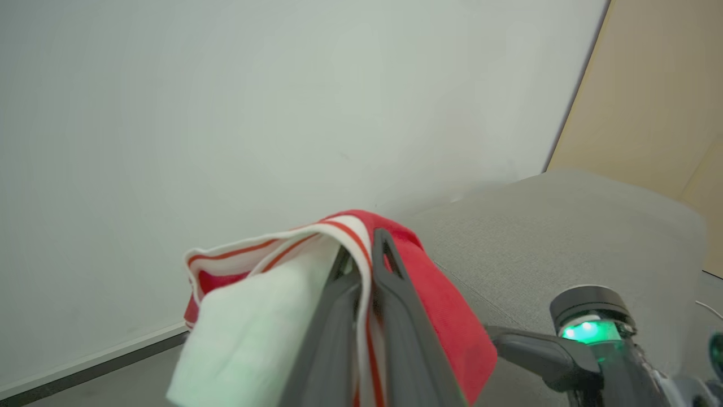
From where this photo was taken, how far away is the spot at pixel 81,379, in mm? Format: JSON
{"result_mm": 568}
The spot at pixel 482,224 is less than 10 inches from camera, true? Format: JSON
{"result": false}
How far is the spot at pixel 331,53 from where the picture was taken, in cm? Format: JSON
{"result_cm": 60.3}
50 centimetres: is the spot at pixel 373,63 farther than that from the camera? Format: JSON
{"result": true}
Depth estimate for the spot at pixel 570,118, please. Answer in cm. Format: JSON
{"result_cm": 130.6}
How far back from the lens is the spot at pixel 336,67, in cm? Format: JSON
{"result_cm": 62.2}
